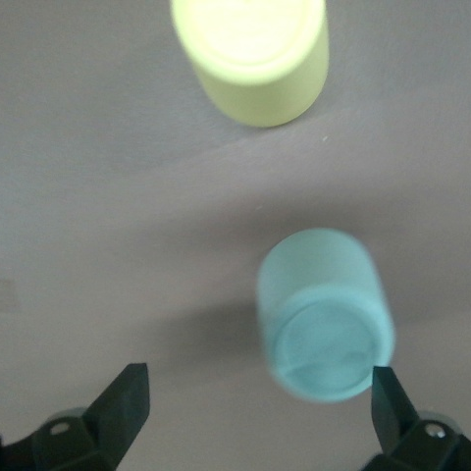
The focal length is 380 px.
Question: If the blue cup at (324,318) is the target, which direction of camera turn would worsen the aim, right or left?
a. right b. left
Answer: b.

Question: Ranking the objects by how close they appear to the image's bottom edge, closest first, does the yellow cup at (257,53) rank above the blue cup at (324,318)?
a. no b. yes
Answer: a.

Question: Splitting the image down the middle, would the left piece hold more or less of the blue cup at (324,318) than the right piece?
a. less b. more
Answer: a.

